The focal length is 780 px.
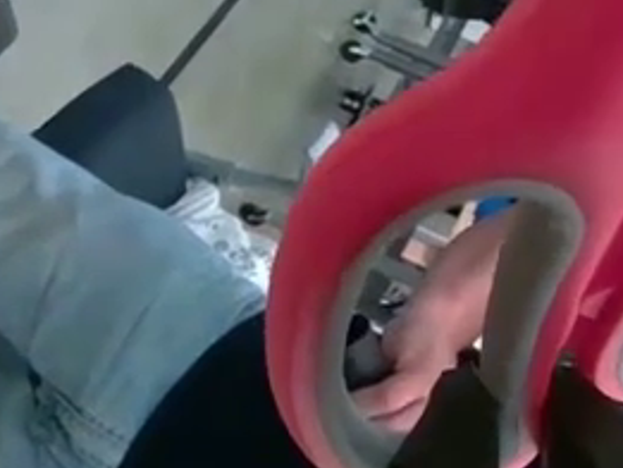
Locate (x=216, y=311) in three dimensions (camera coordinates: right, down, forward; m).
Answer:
(-0.070, 0.060, 0.617)

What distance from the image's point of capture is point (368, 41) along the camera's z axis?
11.775 ft

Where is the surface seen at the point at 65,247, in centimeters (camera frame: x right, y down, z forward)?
(-18.1, 1.1, 62.5)

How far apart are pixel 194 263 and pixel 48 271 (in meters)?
0.105

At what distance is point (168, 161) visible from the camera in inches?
48.31

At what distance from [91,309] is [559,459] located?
56.1 cm

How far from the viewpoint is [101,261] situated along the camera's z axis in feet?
2.037

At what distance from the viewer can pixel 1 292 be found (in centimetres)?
63.0

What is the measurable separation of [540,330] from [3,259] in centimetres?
59.7

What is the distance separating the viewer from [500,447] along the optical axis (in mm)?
77

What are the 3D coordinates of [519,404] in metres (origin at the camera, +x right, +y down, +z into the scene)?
(0.026, 0.021, 0.092)

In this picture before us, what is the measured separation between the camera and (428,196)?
82mm

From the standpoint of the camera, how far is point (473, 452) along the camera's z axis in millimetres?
76

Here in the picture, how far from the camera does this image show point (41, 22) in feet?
5.757

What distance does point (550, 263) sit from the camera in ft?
0.279
